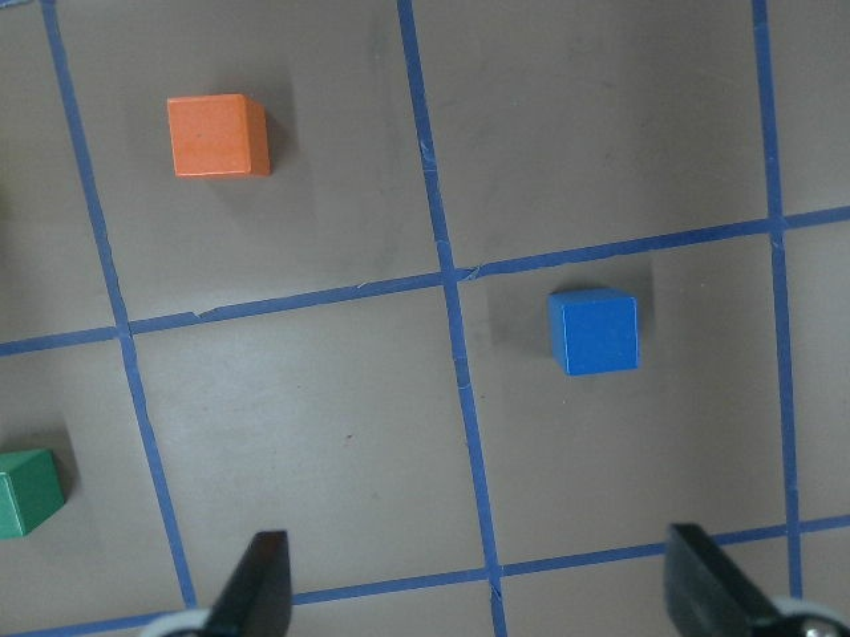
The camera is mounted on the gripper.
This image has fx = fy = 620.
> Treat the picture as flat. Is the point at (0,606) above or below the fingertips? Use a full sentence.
In the picture, the point at (0,606) is below the fingertips.
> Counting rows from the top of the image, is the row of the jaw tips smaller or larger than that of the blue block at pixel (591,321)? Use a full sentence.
The row number is larger for the jaw tips.
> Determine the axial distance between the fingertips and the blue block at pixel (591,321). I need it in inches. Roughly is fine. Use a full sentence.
The forward distance from the fingertips along the tool axis to the blue block at pixel (591,321) is 10 inches.
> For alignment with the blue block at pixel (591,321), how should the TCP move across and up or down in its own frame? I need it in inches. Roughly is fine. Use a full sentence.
To line the gripper up with the blue block at pixel (591,321) in its own frame, it should move 4 inches to the right and 1 inch up.
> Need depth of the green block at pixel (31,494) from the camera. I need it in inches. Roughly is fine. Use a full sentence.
The z-distance from the camera to the green block at pixel (31,494) is 18 inches.
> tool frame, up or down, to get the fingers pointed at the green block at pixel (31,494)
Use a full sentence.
To aim directly at the green block at pixel (31,494), the end effector must shift, in its own frame, down.
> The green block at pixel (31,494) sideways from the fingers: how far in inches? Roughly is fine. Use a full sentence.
The TCP must translate sideways to align with the green block at pixel (31,494), by 12 inches to the left.
